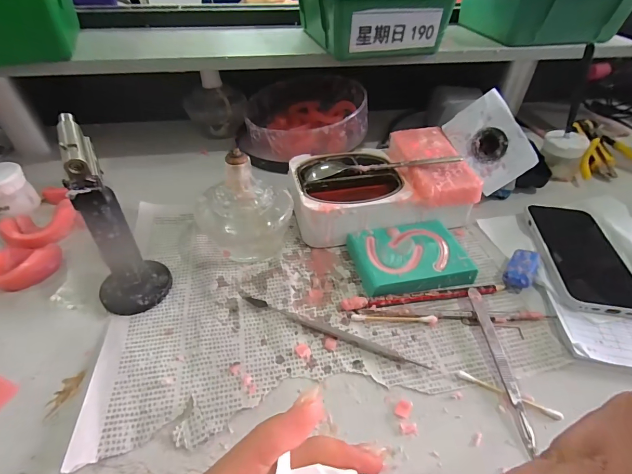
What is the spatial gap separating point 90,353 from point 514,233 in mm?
436

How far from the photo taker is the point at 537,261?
34.1 centimetres

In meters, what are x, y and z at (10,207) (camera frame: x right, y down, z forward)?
(-0.340, -0.033, 0.385)

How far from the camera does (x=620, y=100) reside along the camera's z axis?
2.185ft

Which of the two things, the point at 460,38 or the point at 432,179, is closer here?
the point at 432,179

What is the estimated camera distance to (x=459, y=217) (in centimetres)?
38.8

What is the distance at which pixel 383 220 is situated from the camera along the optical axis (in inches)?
14.33

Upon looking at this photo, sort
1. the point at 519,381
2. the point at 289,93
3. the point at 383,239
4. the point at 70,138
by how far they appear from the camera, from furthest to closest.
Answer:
the point at 289,93, the point at 383,239, the point at 519,381, the point at 70,138

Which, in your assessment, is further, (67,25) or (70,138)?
(67,25)

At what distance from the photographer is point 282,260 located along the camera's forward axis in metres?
0.349

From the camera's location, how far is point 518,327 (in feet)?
0.989

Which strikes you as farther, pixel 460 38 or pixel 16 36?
pixel 460 38

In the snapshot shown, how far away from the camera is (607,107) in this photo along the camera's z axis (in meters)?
0.660

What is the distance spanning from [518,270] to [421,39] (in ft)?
0.946

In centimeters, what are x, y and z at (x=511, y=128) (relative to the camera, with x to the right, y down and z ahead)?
(23.1, -12.9, 40.8)

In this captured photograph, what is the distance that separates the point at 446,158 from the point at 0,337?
1.497ft

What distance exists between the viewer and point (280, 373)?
26.6 cm

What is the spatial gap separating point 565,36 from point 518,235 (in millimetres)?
308

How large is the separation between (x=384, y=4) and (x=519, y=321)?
1.158ft

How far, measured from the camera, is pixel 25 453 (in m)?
0.225

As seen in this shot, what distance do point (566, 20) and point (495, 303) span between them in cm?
40.4

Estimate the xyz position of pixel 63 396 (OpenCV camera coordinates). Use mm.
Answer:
(-184, 116, 252)

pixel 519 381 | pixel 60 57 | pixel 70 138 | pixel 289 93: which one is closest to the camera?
pixel 70 138
